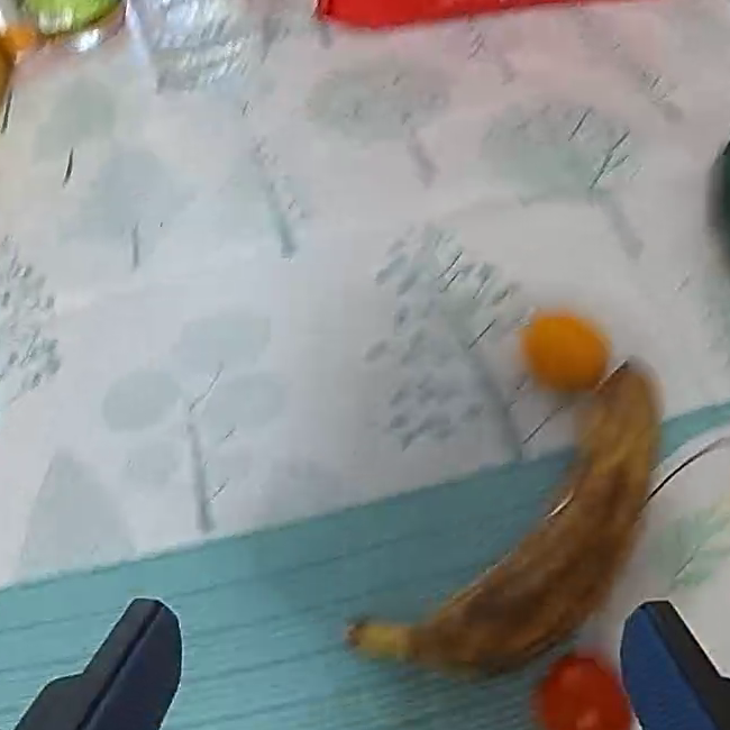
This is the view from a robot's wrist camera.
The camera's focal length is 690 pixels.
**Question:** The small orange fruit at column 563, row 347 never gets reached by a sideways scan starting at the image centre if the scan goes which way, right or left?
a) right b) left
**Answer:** b) left

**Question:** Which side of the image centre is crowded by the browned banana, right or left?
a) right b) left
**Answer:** a) right

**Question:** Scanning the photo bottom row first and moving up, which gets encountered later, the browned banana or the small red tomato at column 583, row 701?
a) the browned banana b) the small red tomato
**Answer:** a) the browned banana

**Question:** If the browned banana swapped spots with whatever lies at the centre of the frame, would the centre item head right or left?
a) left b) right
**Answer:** b) right

